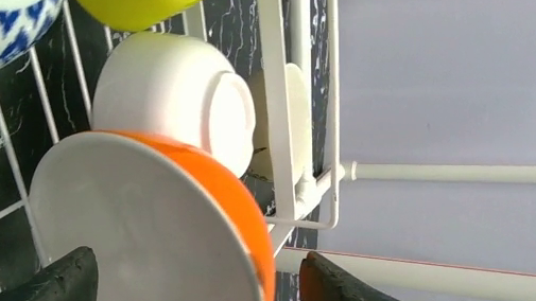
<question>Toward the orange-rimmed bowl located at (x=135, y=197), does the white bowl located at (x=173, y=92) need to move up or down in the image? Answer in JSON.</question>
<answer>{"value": "down"}</answer>
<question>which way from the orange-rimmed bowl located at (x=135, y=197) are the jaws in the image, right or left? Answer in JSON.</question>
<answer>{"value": "right"}</answer>
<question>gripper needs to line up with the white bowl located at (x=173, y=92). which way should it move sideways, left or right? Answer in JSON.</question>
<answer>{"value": "left"}</answer>
